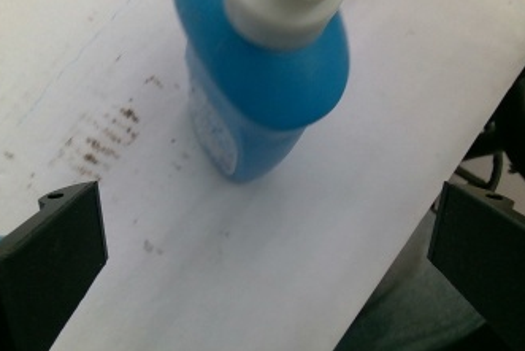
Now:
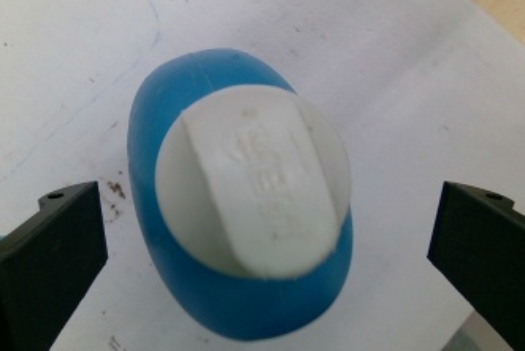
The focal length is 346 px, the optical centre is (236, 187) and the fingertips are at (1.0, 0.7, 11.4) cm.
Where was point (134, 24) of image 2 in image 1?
out of view
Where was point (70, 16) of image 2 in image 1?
out of view
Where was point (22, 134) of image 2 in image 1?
[34, 74]
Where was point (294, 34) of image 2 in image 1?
out of view
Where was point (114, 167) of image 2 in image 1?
[125, 95]
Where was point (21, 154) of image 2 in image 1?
[36, 93]
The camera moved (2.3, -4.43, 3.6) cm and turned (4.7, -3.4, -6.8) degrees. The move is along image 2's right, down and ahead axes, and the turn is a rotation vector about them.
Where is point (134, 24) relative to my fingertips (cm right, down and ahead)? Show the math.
In image 1: out of view, so can't triangulate
Estimated depth: about 26.7 cm
Right of the camera: about -8.0 cm
Down from the camera: about -12.7 cm
From the fingertips = (right, down, depth) - fingertips = (-8.0, -12.7, 26.7) - (1.0, 0.7, 11.4) = (-9.0, -13.4, 15.3) cm
If I closed now, would that point be between the fingertips? no
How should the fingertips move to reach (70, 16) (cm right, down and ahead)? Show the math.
In image 1: out of view, so can't triangulate
Estimated depth: about 26.5 cm
Right of the camera: about -12.9 cm
Down from the camera: about -13.2 cm
From the fingertips = (right, down, depth) - fingertips = (-12.9, -13.2, 26.5) - (1.0, 0.7, 11.4) = (-13.9, -13.9, 15.1) cm
If I closed now, would that point be between the fingertips? no
